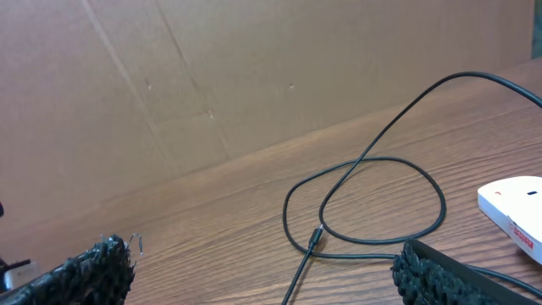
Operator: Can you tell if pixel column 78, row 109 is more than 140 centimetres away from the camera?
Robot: no
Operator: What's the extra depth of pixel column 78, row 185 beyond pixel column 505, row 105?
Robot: 26 centimetres, approximately.
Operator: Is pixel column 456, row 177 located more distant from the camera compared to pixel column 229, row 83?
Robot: no
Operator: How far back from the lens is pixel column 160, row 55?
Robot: The camera is 58 centimetres from pixel column 160, row 55.
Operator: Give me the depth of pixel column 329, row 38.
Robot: Around 55 centimetres.
